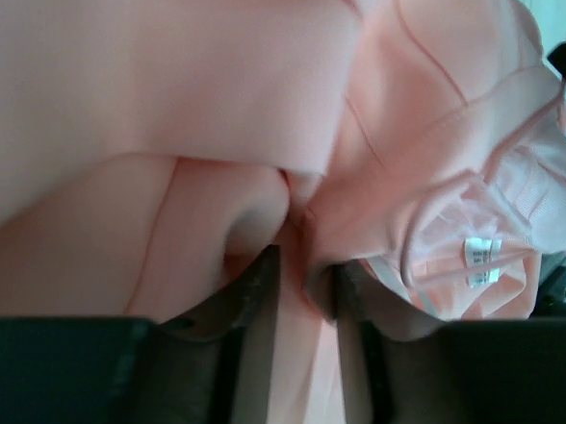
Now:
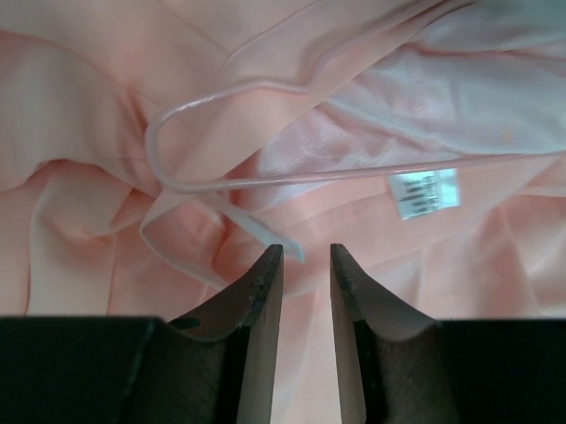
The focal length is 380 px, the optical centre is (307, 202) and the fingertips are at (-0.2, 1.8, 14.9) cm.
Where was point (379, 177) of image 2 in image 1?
[461, 242]
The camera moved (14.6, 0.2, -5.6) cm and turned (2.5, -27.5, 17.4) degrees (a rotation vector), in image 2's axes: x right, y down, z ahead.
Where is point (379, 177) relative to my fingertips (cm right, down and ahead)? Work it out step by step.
Same point in image 1: (461, 242)
Lens distortion: small
Corrected for the turn = (461, 242) rotated by (-2.5, 27.5, -17.4) degrees = (763, 175)
Disparity in x = 763 - 379 = 384 px
Pixels from centre = 763 - 307 = 456 px
Depth = (focal length × move right - pixels from centre × move ahead) / disparity = (380 × 14.6 - 456 × (-5.6)) / 384 = (5548 - (-2553.6)) / 384 = 8101.6 / 384 = 21.1 cm
Right of the camera = (x - centre x) × depth / focal length = (379 - 307) × 21.1 / 380 = 4.0 cm
Down from the camera = (y - centre y) × depth / focal length = (177 - 202) × 21.1 / 380 = -1.4 cm
Offset = (right, down, depth) - fingertips = (4.0, -1.4, 21.1) - (-0.2, 1.8, 14.9) = (4.2, -3.2, 6.2) cm
Between the fingers? no
